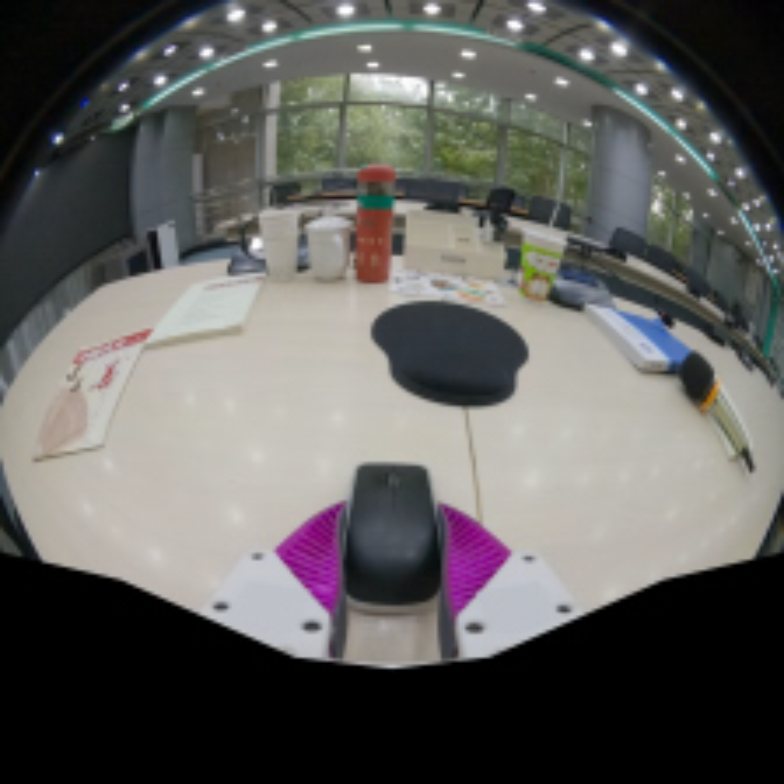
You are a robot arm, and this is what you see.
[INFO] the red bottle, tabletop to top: 20.3 cm
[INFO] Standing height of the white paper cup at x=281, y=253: 8.2 cm
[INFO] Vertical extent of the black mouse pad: 1.5 cm
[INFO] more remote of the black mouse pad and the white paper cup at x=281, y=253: the white paper cup
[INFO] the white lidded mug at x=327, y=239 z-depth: 48.5 cm
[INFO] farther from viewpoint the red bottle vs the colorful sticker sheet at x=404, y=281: the colorful sticker sheet
